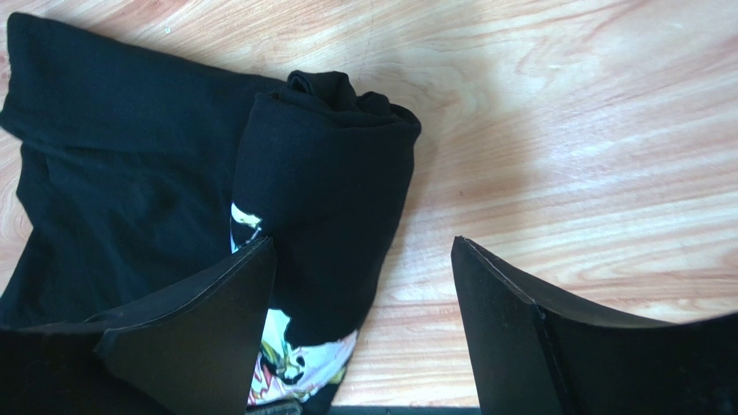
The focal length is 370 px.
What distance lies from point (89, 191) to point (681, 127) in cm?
33.0

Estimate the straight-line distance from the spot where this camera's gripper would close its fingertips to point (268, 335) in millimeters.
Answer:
59

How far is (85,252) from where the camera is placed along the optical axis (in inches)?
10.36

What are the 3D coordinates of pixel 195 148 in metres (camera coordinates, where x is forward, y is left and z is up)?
(0.216, 0.098, 0.033)

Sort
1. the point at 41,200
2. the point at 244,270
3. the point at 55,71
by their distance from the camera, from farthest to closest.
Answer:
the point at 41,200
the point at 55,71
the point at 244,270

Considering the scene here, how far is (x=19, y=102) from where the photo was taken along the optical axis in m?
0.237

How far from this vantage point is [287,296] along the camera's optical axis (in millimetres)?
156

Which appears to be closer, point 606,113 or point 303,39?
point 606,113

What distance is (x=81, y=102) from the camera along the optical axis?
0.746ft

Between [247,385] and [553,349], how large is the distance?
91mm

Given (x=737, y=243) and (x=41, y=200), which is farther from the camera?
(x=41, y=200)

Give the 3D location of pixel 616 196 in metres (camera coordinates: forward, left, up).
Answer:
(0.163, -0.111, 0.004)

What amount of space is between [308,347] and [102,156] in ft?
0.600

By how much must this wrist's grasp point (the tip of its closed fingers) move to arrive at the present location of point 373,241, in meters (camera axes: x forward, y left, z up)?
(0.013, -0.005, 0.002)

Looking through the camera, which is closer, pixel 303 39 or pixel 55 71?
pixel 303 39

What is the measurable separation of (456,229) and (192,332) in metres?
0.138

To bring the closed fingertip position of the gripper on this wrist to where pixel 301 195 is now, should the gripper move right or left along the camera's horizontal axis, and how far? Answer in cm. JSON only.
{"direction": "left", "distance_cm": 2.3}

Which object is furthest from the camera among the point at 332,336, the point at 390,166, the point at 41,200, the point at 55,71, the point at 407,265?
the point at 41,200

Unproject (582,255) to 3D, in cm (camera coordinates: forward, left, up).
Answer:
(17.3, -10.2, -2.3)

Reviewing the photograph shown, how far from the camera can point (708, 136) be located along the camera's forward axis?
0.147m

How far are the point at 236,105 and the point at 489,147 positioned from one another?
13.3 centimetres

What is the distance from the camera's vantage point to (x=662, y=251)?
16.2 centimetres

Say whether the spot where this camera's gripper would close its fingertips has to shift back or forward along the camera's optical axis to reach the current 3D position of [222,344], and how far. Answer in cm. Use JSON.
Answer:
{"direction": "back", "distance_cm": 5.2}

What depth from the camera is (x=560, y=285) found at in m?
0.180

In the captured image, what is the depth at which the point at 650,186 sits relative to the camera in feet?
0.517

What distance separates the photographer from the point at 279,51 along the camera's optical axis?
0.193m

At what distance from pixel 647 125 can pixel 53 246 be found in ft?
1.218
